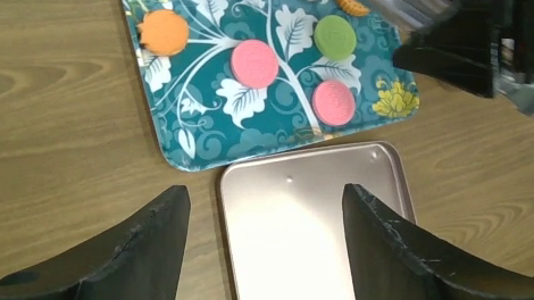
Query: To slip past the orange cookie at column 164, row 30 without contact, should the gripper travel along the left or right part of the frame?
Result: right
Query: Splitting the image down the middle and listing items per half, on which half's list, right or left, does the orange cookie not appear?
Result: right
